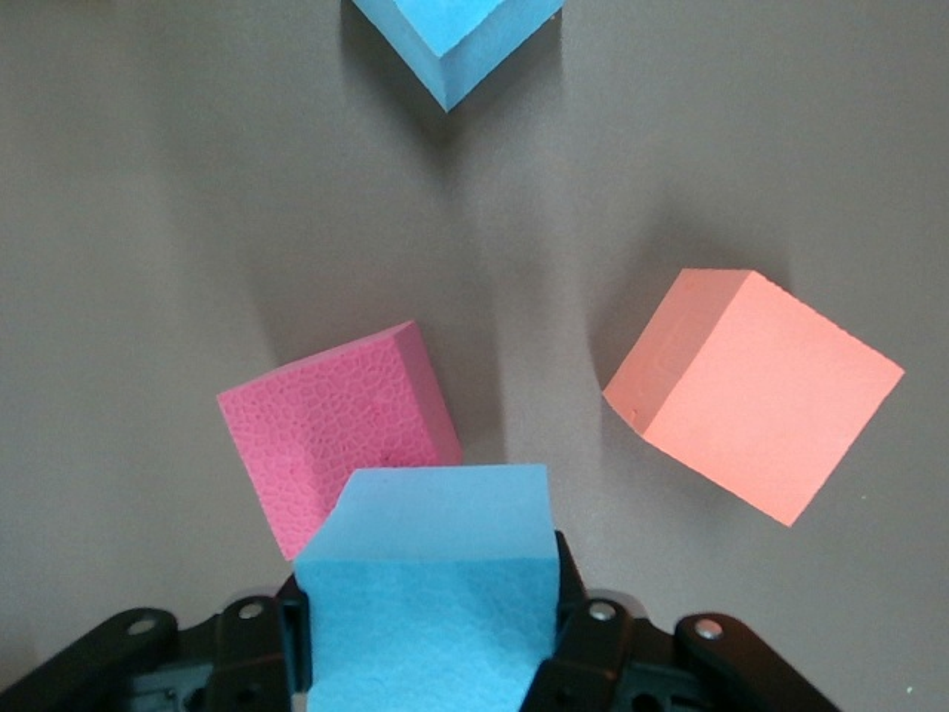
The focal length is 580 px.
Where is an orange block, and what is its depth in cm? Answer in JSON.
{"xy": [739, 381], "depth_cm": 17.9}
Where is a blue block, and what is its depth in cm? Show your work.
Position in the image: (430, 571)
Edges: (303, 588), (558, 588)
Size in the image = 558 - 303 = 255 px
Actual size: about 5.5 cm
Distance from the camera = focal length * actual size / size in the image = 580 * 5.5 / 255 = 12.5 cm
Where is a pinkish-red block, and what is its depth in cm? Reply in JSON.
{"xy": [353, 407], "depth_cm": 18.0}
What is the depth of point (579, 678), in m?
0.09
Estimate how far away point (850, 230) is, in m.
0.23
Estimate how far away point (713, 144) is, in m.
0.23
